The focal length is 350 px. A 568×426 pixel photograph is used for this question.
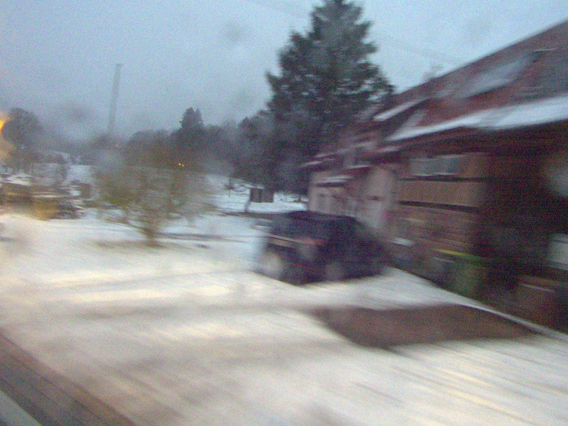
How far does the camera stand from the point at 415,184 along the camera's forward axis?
12860 mm

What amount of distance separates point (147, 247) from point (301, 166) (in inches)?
661

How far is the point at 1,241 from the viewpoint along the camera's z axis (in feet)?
29.2

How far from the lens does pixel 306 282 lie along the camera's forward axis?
8.20 metres

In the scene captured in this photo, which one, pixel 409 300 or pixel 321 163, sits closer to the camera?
pixel 409 300

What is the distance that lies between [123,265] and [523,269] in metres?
9.19

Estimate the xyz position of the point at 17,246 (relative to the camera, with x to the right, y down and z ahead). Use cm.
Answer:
(-602, 73, 807)

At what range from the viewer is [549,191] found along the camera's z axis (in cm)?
806

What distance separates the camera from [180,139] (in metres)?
20.5

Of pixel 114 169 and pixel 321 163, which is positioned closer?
pixel 114 169

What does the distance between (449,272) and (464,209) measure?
2020 millimetres

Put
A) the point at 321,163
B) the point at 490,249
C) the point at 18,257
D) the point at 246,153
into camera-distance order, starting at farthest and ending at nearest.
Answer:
the point at 246,153 > the point at 321,163 > the point at 490,249 > the point at 18,257

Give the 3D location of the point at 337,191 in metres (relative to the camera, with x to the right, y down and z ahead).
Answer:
(2.98, -1.17, 19.49)

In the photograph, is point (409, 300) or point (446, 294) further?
point (446, 294)

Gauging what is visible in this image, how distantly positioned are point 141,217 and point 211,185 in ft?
7.42

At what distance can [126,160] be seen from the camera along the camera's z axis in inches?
359

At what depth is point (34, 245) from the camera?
8643 mm

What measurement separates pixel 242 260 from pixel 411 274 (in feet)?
18.3

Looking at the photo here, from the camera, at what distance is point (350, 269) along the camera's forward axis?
334 inches

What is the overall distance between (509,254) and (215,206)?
25.7ft

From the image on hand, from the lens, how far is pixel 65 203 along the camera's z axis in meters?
17.4

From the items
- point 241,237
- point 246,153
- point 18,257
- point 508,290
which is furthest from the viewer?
point 246,153

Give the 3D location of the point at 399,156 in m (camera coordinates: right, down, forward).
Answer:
(4.48, -2.10, 13.47)
